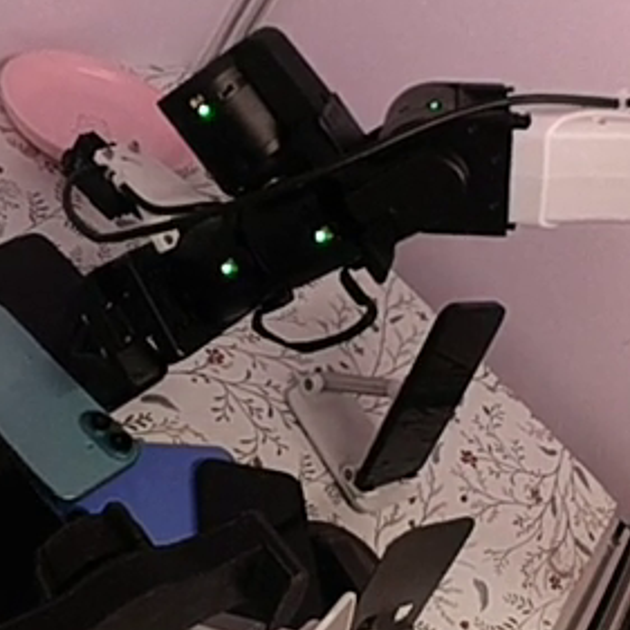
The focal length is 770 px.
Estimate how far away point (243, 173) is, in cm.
35.8
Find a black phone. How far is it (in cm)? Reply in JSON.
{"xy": [460, 339], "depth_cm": 48.1}
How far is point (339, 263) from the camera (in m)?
0.377
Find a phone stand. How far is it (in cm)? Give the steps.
Location: (326, 406)
Edge pixels: (342, 373), (354, 507)
Size in the image = √((354 - 342)² + (507 - 373)²) = 135 px
Physical size ≈ 9.7 cm
Distance = focal length × physical size / size in the image = 770 × 9.7 / 135 = 55.3 cm
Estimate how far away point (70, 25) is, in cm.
70.5
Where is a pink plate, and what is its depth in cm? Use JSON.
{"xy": [61, 95], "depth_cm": 67.8}
